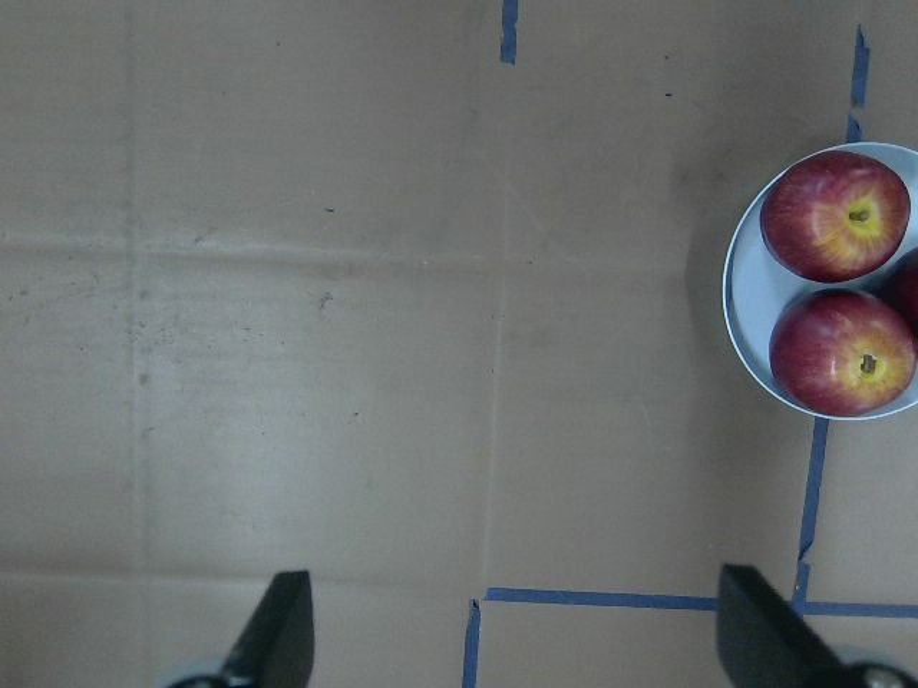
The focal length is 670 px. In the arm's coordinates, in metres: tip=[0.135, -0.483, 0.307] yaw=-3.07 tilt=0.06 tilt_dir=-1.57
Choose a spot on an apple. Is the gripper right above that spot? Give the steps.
Apple: pixel (836, 211)
Spot straight below the gripper: (479, 403)
Offset right in the image ≈ 0.206 m
Offset up in the image ≈ 0.119 m
Image right, in the arm's axes = (cos(yaw), sin(yaw)) = (cos(-3.07), sin(-3.07)) = (-0.997, -0.072)
Image up, in the arm's axes = (-sin(yaw), cos(yaw)) = (0.072, -0.997)
Move = offset right × image right + offset up × image up = 0.206 × (-0.997, -0.072) + 0.119 × (0.072, -0.997) = (-0.197, -0.133) m
New position = tip + move = (0.135, -0.483) + (-0.197, -0.133) = (-0.062, -0.616) m
Distance to move = √((-0.197)² + (-0.133)²) = 0.238 m
Lined up (within 0.02 m)? 0.238 ≥ 0.02, so no
